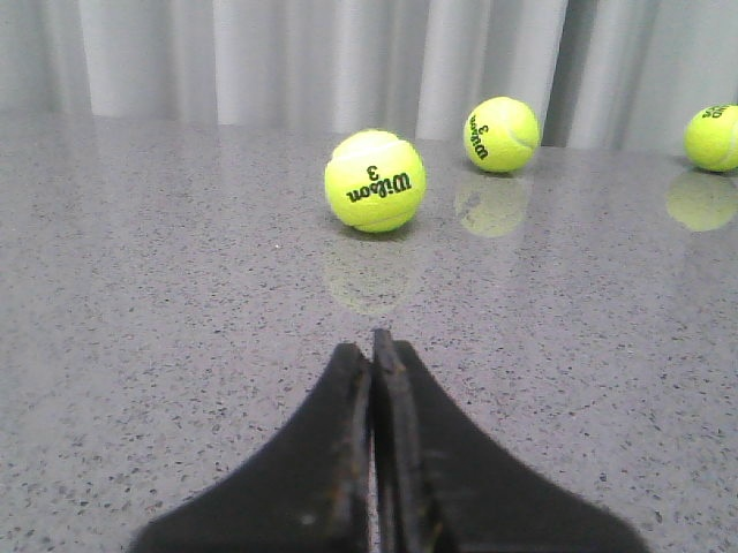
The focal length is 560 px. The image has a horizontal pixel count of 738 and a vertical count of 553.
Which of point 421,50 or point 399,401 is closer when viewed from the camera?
point 399,401

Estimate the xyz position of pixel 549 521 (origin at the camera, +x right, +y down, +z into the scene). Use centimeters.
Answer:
(1.9, 2.9, 6.1)

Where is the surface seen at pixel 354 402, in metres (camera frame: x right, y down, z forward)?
(-0.003, 0.025, 0.093)

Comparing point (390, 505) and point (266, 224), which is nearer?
point (390, 505)

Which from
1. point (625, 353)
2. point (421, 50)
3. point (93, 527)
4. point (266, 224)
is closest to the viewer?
point (93, 527)

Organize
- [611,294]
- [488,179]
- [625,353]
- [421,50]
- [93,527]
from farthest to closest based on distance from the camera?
[421,50], [488,179], [611,294], [625,353], [93,527]

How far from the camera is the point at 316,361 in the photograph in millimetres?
254

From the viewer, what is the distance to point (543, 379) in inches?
9.82

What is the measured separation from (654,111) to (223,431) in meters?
0.628

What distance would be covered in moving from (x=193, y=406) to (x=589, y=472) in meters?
0.150

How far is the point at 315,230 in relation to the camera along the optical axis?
390mm

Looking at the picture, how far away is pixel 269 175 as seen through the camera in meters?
0.499

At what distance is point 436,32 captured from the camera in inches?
23.96

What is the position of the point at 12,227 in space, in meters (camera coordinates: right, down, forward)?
(-0.232, -0.015, 0.370)

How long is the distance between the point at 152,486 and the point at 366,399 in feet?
0.400

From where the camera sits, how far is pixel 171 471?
0.194 m

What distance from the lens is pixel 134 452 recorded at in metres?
0.201

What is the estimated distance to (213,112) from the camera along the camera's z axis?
2.203 feet

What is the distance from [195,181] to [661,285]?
35.7 cm

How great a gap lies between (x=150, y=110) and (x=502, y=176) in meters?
0.427

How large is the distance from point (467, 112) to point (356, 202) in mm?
353

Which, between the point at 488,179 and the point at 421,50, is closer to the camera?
the point at 488,179

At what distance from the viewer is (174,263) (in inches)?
13.19
